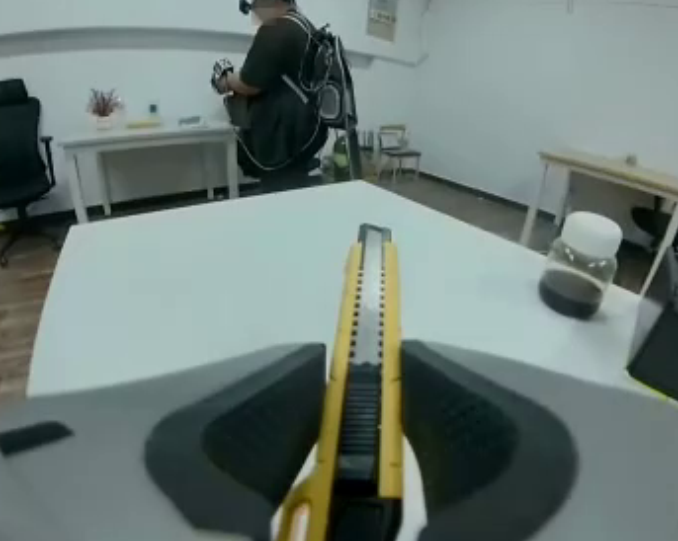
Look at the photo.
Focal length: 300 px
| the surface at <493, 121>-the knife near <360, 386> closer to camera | The knife near <360, 386>. |
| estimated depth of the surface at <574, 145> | 2.04 metres. |
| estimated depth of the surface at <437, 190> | 3.11 metres. |
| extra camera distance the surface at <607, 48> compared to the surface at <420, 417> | 1.35 metres. |
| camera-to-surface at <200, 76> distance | 1.99 metres. |
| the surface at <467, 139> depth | 2.88 metres. |
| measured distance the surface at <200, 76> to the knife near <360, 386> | 2.73 metres. |
